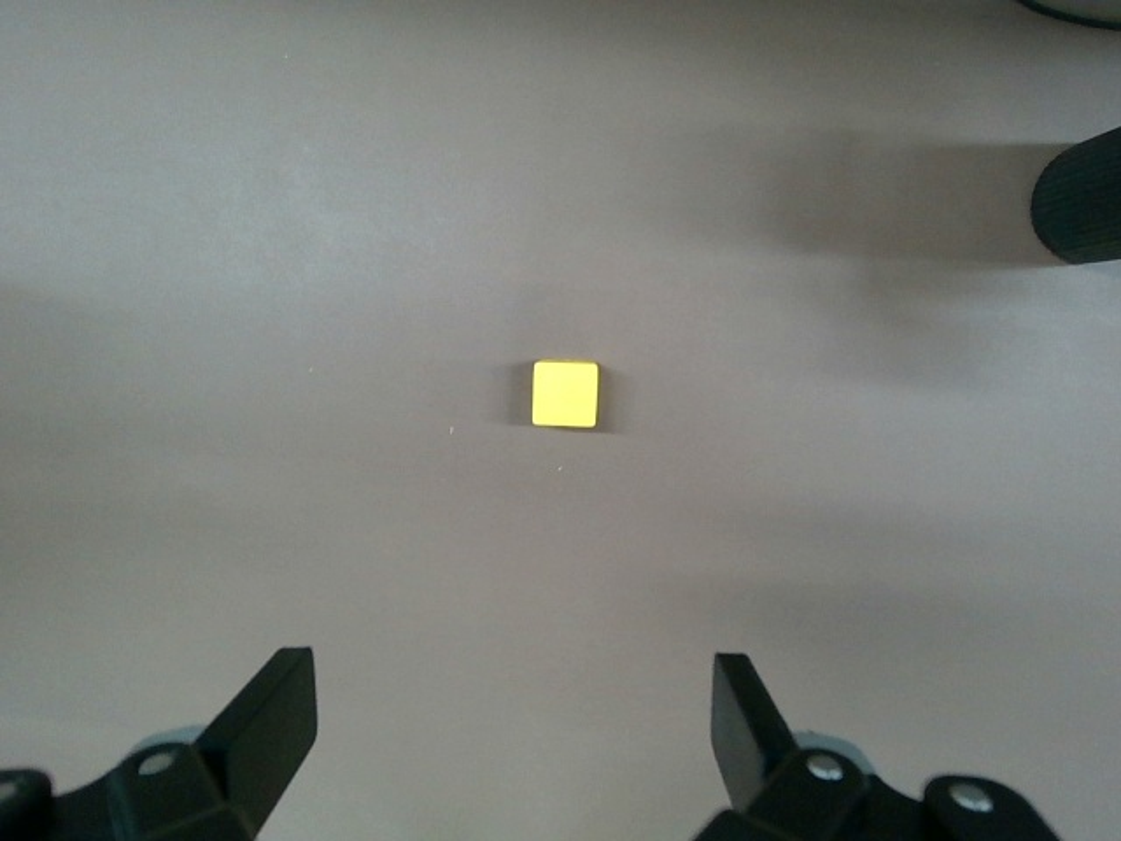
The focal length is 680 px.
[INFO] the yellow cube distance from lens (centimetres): 52.6
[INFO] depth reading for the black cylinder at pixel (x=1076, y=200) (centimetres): 48.3
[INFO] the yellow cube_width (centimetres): 4.9
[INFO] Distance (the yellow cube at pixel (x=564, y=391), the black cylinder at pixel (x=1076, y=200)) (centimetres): 39.5
